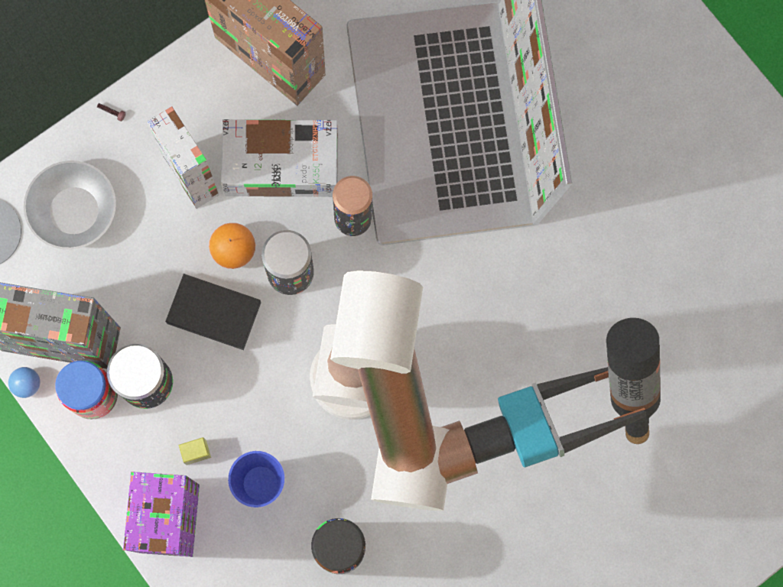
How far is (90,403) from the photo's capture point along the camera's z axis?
6.479 ft

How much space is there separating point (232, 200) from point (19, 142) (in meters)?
0.842

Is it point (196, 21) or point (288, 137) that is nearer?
point (288, 137)

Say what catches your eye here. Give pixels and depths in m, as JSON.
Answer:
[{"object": "block", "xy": [194, 451], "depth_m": 2.027}, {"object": "ball", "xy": [24, 382], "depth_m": 2.039}]

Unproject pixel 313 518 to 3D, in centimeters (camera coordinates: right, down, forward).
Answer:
(-10.6, 30.6, 205.3)

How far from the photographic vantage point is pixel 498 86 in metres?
2.166

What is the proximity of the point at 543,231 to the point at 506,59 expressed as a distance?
10.11 inches

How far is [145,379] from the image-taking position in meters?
1.975

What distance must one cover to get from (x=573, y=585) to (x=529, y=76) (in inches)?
27.33

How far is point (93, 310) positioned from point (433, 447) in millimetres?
473

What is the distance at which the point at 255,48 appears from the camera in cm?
206.6

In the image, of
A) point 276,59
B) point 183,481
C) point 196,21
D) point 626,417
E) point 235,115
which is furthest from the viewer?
point 196,21

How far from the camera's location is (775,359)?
6.919 ft

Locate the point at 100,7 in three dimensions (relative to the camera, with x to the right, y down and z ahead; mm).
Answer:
(-493, -485, 2559)

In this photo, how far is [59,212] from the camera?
2.125 m

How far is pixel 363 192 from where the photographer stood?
2005 mm

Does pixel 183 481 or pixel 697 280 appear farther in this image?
pixel 697 280

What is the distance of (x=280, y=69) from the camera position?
2.064 m
